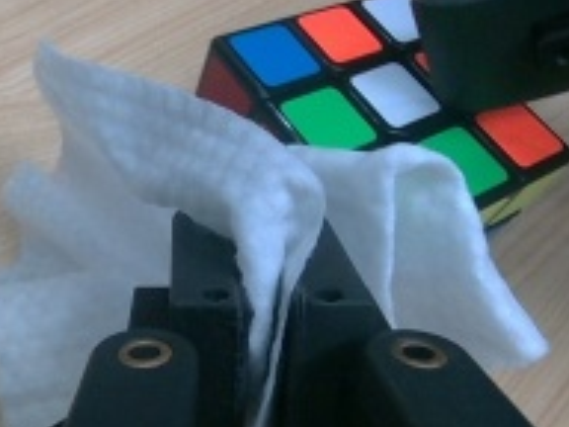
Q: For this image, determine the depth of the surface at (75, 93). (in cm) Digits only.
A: 9.6
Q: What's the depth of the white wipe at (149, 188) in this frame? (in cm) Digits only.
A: 9.3
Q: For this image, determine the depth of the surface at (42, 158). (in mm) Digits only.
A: 165
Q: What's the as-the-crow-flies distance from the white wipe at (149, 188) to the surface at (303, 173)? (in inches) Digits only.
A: 0.9
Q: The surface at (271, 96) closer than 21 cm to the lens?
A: Yes.
